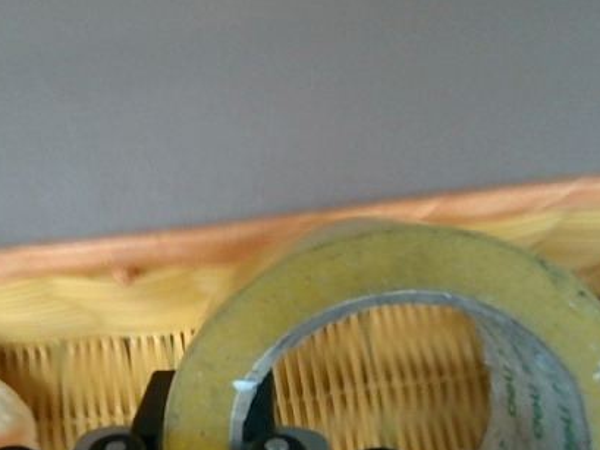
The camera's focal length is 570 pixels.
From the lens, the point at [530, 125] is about 26.5 centimeters away.
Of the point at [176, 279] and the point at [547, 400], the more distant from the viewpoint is the point at [176, 279].
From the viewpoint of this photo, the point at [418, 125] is 26.1 centimeters away.
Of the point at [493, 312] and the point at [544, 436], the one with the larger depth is the point at [544, 436].
